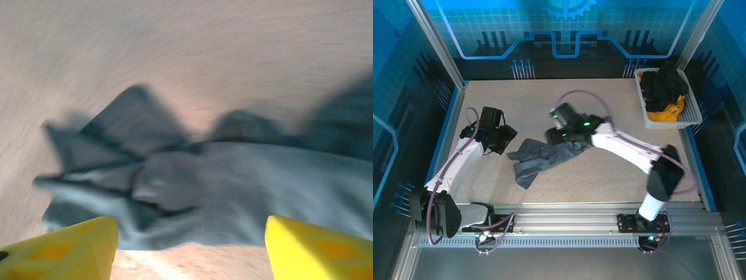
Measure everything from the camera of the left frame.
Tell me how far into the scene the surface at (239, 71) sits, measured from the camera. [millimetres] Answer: about 280 millimetres
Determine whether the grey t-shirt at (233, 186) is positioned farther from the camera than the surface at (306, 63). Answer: nope
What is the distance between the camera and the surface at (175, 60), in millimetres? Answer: about 302 millimetres
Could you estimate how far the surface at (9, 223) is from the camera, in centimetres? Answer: about 31.5 centimetres
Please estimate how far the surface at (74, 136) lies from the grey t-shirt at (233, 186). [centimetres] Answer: about 19.5 centimetres
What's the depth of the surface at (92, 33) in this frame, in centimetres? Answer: about 33.9 centimetres
